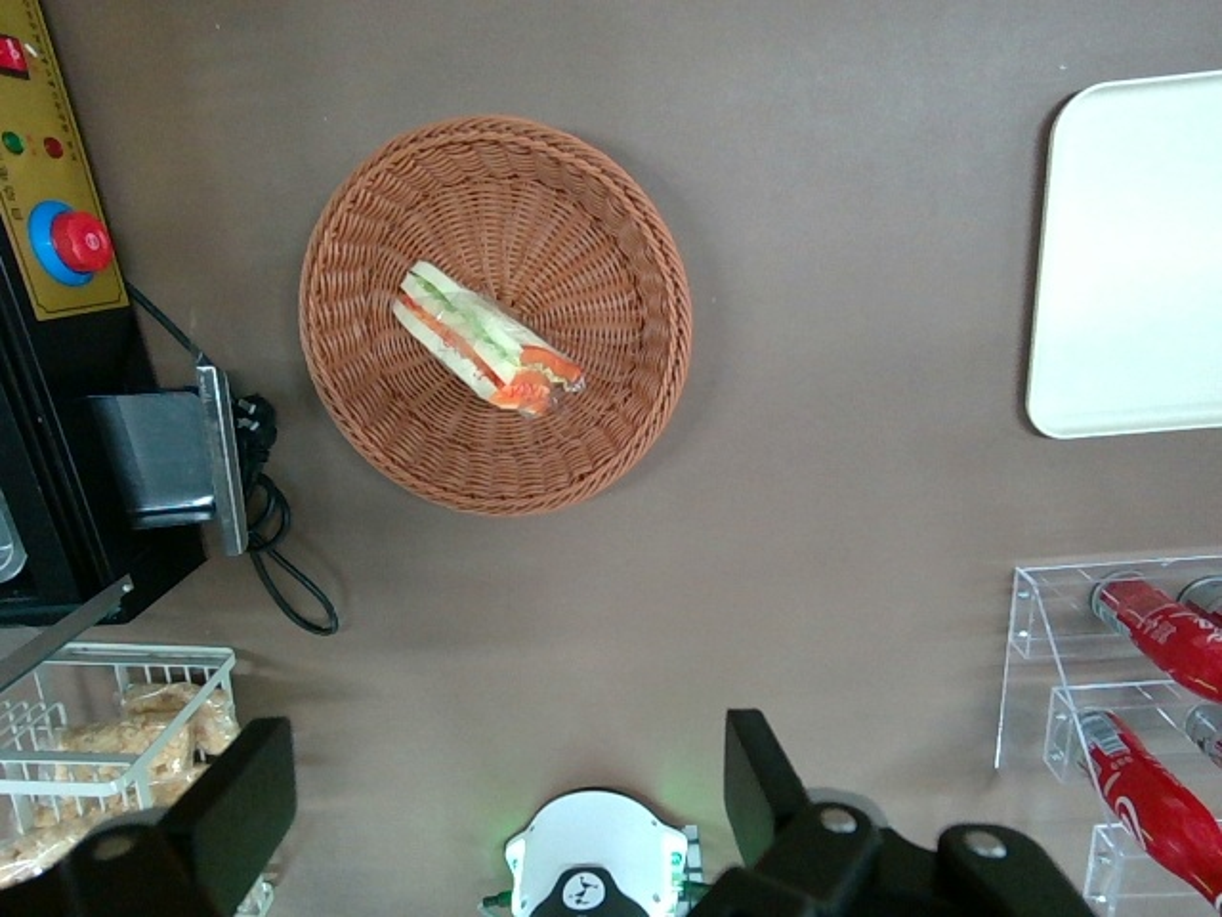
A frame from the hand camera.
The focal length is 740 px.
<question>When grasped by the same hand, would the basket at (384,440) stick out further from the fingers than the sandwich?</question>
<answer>yes</answer>
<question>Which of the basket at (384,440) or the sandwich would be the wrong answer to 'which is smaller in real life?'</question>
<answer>the basket</answer>
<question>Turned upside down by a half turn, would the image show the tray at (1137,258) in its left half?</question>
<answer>yes</answer>
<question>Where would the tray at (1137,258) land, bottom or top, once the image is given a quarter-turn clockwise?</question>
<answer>bottom</answer>
